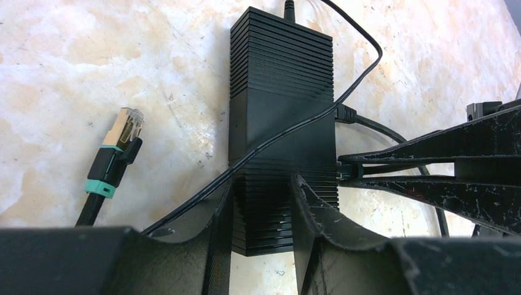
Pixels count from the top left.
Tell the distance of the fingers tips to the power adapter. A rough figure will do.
The fingertips are 3 inches from the power adapter.
